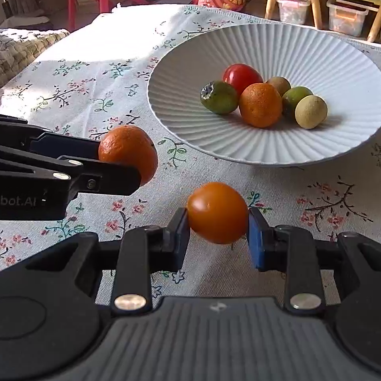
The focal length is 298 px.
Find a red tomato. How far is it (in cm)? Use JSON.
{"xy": [242, 77], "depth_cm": 25.8}
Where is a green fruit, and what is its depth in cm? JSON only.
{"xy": [219, 97], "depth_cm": 23.4}
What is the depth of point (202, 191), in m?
0.140
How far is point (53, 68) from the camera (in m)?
0.368
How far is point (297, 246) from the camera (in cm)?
8.3
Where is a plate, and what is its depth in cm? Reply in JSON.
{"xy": [340, 67], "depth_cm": 26.9}
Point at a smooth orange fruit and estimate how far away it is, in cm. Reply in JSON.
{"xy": [218, 213], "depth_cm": 13.2}
